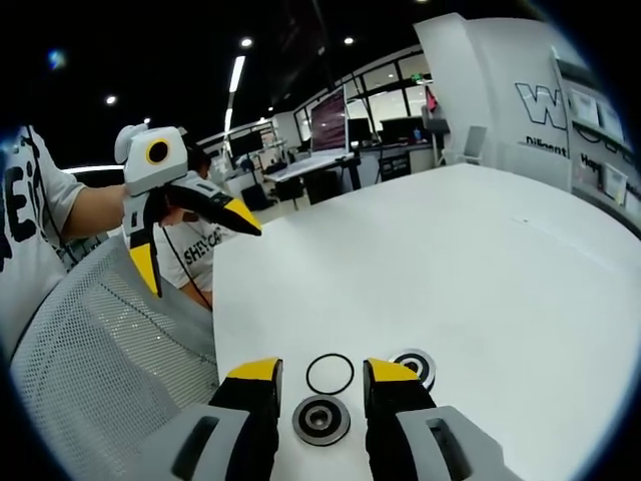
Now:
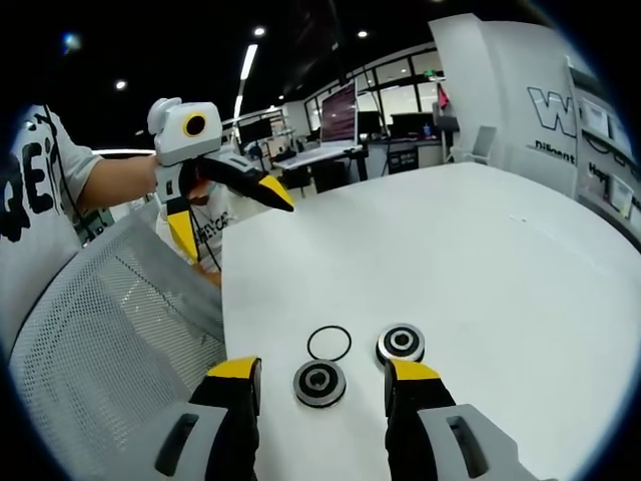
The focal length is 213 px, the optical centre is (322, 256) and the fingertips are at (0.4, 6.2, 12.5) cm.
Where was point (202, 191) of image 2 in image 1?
[175, 219]
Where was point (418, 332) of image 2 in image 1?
[427, 357]
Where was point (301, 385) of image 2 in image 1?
[302, 424]
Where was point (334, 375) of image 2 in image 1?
[336, 412]
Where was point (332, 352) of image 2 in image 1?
[333, 384]
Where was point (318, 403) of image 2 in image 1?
[321, 442]
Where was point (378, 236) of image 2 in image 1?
[375, 249]
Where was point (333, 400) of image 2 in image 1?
[337, 438]
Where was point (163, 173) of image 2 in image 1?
[131, 204]
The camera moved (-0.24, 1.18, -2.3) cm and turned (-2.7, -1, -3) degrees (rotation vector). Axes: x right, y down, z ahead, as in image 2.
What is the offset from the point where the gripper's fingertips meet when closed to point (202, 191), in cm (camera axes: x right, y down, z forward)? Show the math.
Match in image 1: (175, 219)
Lens distortion: too large to triangulate
Depth ≈ 24.4 cm
Right of the camera ≈ -16.1 cm
Down from the camera ≈ -8.7 cm
From the fingertips = (right, down, depth) - fingertips = (-16.1, -8.7, 24.4) - (0.4, 6.2, 12.5) = (-16.5, -14.9, 11.9) cm
Would closing now pinch that exact spot? no
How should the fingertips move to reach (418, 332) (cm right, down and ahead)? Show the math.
Match in image 1: (427, 357)
Lens distortion: too large to triangulate
Depth ≈ 16.5 cm
Right of the camera ≈ 8.4 cm
Down from the camera ≈ 6.6 cm
From the fingertips = (right, down, depth) - fingertips = (8.4, 6.6, 16.5) - (0.4, 6.2, 12.5) = (8.0, 0.4, 4.0) cm
Would closing now pinch that exact spot? no
